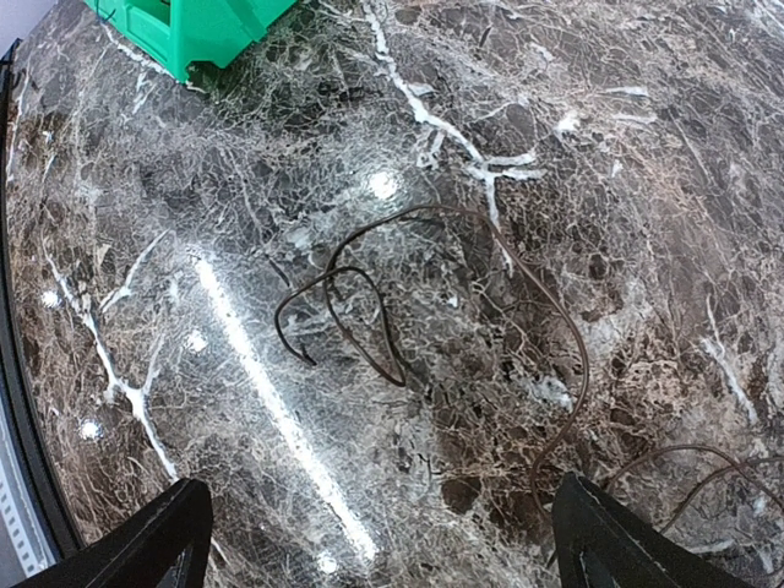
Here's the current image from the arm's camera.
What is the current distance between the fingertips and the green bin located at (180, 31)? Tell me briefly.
24.7 centimetres from the fingertips.
